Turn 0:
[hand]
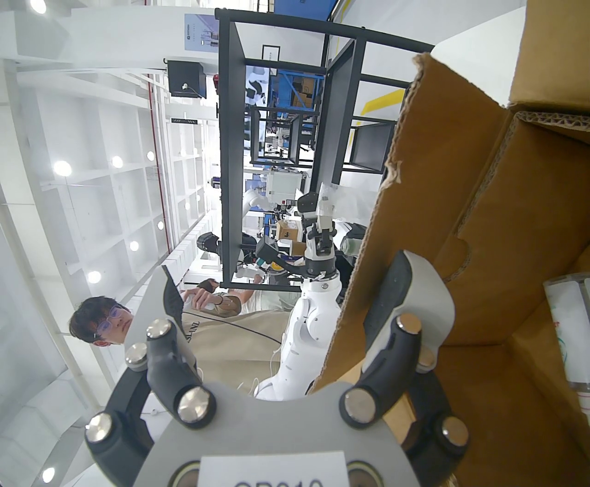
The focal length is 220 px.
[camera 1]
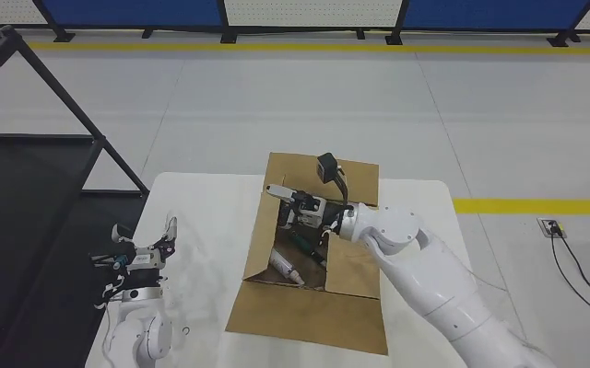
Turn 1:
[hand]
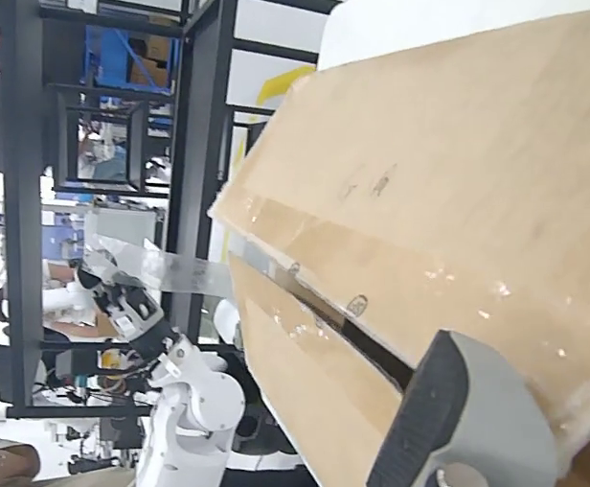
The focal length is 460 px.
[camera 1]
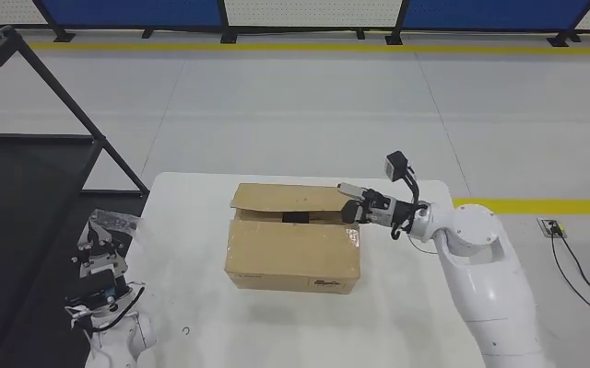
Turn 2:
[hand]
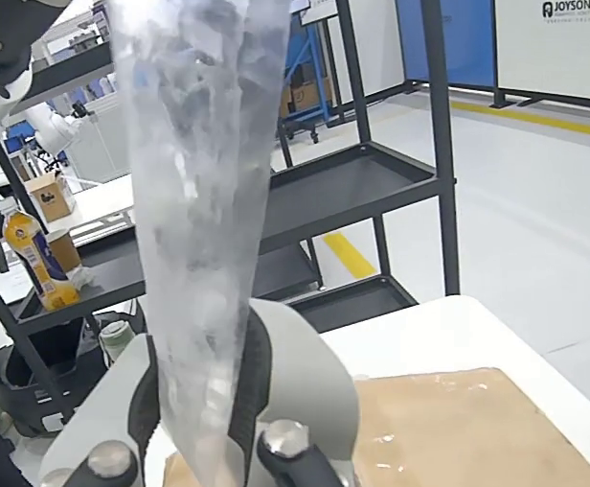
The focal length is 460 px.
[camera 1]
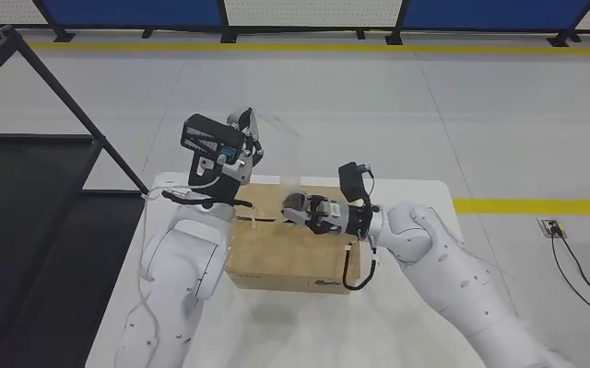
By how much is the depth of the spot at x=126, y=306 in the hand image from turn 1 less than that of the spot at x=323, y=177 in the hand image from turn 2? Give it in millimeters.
455 mm.
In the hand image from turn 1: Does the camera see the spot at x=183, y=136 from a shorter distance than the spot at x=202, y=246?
No.
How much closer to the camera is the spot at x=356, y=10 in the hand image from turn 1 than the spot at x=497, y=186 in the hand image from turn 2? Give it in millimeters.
1829 mm.
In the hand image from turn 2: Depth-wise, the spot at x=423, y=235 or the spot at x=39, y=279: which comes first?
The spot at x=39, y=279.
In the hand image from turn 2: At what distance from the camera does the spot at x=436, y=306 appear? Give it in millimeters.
661 mm.
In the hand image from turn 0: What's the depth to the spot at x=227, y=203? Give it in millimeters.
675 mm.
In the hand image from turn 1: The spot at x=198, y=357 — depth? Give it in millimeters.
553 mm.
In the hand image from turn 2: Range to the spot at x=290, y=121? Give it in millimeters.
4279 mm.
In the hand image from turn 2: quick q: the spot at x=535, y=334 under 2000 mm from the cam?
Yes.
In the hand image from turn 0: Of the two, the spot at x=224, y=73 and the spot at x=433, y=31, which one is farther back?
The spot at x=433, y=31.
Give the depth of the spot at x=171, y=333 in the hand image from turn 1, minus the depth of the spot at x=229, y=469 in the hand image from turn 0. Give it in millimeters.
500 mm.
